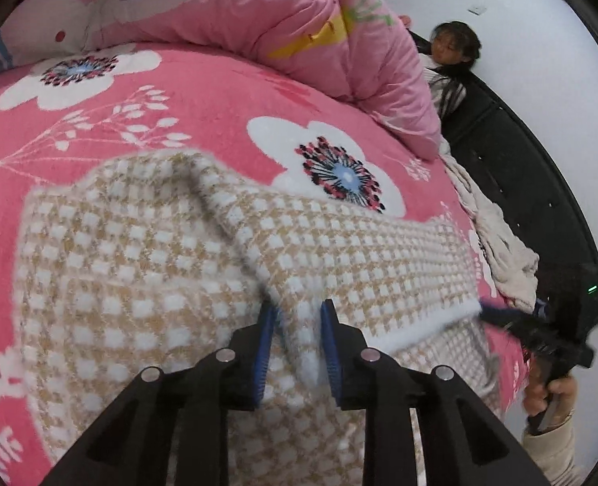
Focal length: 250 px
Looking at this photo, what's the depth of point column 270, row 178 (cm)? Approximately 21.0cm.
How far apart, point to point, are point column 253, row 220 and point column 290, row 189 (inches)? Roughly 4.1in in a straight line.
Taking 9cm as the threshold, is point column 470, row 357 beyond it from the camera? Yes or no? Yes.
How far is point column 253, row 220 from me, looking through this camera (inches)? 4.7in, roughly.
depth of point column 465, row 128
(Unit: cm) 73.7cm, roughly.
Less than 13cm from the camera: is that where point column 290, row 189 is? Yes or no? No.
